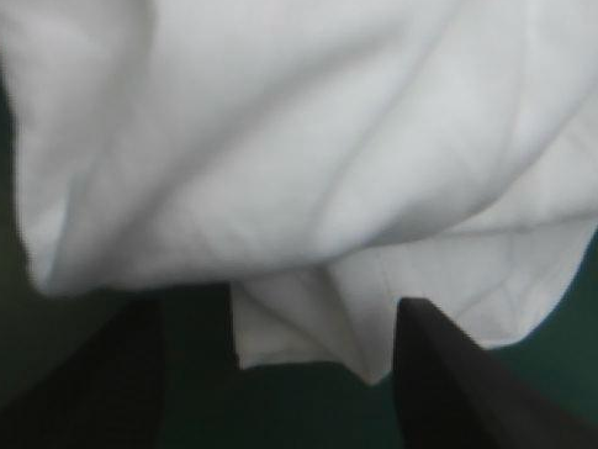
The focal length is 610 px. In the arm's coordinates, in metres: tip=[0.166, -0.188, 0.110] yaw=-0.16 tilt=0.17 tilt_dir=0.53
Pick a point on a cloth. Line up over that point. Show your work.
Cloth: pixel (299, 135)
Spot straight below the gripper: (271, 293)
Offset right in the picture: about 0.000 m
Offset up in the picture: about 0.045 m
Picture right, in the arm's axes = (cos(yaw), sin(yaw)) = (cos(-0.16), sin(-0.16)) = (0.987, -0.159)
Picture up, in the arm's axes = (-sin(yaw), cos(yaw)) = (0.159, 0.987)
Move = offset right * picture right + offset up * picture up = 0.000 * (0.987, -0.159) + 0.045 * (0.159, 0.987) = (0.007, 0.044) m
New position = tip + move = (0.166, -0.188) + (0.007, 0.044) = (0.173, -0.144) m
Length of the move = sqrt(0.007^2 + 0.044^2) = 0.045 m
Lined up before moving (within 0.02 m)? 0.045 >= 0.02, so no
